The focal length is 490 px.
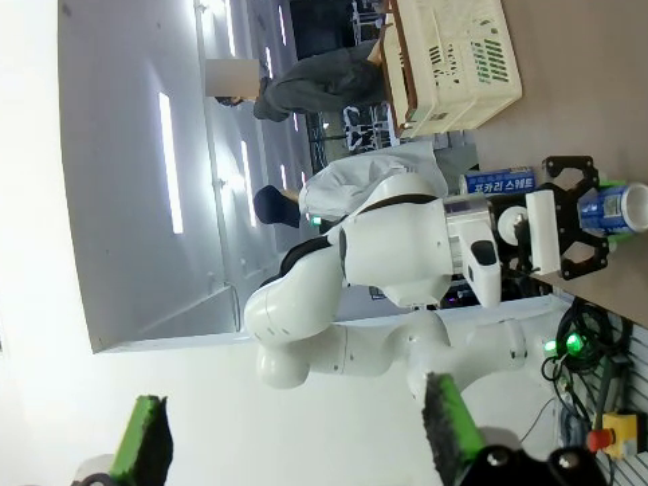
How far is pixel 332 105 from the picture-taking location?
1.912 metres

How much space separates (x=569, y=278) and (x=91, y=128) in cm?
234.2

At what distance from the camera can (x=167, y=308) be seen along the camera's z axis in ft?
9.244

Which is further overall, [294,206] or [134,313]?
[134,313]

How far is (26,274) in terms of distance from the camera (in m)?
2.005

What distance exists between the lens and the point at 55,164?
195.8 centimetres

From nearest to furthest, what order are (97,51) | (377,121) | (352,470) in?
(352,470), (97,51), (377,121)

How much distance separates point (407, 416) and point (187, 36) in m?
3.235

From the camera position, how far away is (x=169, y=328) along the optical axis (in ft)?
9.218

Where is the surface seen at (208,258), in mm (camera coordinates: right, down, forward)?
(-864, 113, 3545)

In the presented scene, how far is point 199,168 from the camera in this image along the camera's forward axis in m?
3.577

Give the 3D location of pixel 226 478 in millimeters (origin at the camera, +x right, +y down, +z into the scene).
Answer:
(-441, 1075, 1991)

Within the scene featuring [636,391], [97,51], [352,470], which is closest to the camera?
[636,391]

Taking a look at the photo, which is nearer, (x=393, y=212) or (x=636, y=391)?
(x=393, y=212)

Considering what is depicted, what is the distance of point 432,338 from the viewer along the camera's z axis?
38.31 inches

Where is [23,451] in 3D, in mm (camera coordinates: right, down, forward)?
(-1627, 1128, 2089)

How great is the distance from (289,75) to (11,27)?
148.8cm

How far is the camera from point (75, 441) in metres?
2.045

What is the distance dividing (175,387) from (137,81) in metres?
1.873

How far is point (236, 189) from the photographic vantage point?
4.200 metres

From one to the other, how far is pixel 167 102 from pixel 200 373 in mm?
1985

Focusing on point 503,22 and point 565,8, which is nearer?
point 565,8

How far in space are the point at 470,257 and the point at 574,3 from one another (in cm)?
37.1
